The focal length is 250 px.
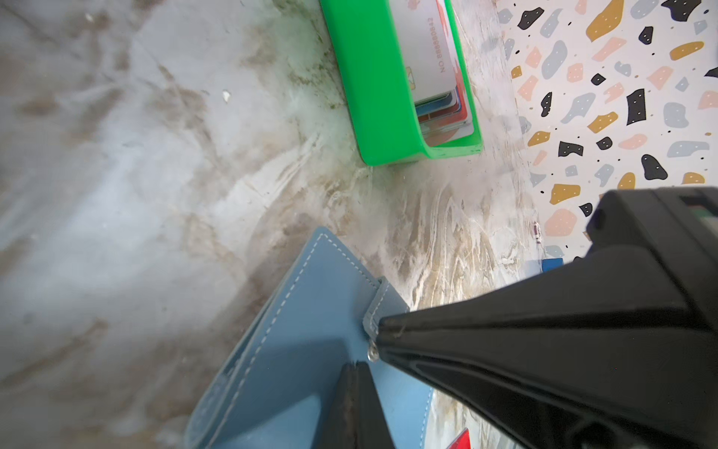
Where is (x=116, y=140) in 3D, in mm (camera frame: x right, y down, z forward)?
(-66, -24, 70)

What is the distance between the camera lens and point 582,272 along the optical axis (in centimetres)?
6.6

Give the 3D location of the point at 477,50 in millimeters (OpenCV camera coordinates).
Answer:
(174, -243, 356)

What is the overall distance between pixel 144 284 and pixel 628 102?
725 millimetres

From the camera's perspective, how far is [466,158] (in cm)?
26.6

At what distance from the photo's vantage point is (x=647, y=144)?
45.6 centimetres

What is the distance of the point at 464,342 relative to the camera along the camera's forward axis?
69 millimetres

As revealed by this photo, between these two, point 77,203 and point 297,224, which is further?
point 297,224

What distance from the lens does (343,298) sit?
0.305 ft

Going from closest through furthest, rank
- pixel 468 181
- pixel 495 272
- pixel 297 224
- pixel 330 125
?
1. pixel 297 224
2. pixel 330 125
3. pixel 468 181
4. pixel 495 272

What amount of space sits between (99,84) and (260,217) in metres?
0.05

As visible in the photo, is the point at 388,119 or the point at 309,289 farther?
the point at 388,119

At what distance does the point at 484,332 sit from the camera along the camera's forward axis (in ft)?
0.22

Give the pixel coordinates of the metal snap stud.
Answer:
[373,354]

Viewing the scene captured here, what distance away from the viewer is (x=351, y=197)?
0.435ft

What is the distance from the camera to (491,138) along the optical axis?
0.35m

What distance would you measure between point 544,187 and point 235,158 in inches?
26.13

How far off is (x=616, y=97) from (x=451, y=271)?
1.824 ft
